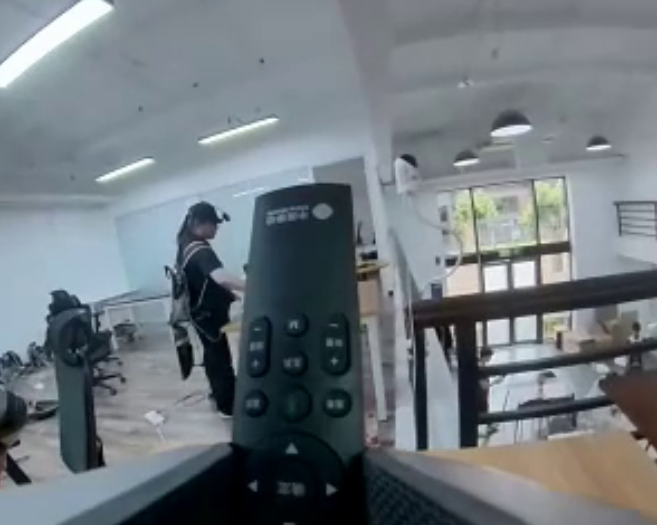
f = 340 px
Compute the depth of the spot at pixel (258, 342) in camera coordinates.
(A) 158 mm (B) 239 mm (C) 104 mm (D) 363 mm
C
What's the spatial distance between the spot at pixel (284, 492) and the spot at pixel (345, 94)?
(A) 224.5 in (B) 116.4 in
A
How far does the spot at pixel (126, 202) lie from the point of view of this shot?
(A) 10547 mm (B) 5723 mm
B
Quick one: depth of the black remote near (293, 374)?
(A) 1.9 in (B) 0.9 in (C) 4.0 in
C
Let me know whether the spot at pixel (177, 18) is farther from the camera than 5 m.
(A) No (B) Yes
A
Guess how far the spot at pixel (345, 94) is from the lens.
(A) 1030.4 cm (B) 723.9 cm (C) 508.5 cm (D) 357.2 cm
C
